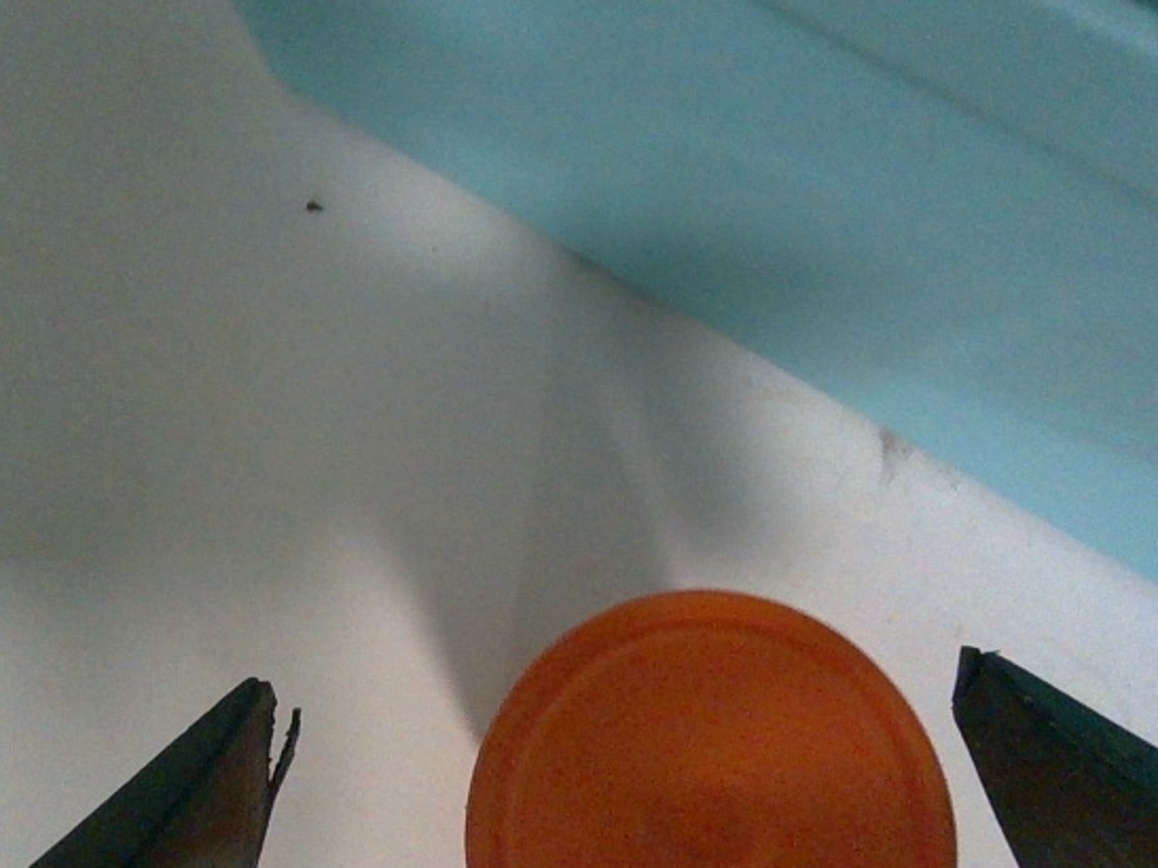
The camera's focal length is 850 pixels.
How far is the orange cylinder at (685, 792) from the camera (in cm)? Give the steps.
Physical span: about 4.7 cm
Opposite edges: (471, 792), (947, 792)
Span in the image = 947 - 471 = 476 px
Depth = focal length * physical span / span in the image = 850 * 4.7 / 476 = 8.4 cm
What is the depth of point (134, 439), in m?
0.17
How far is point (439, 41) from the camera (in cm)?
13.2
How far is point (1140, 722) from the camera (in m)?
0.16
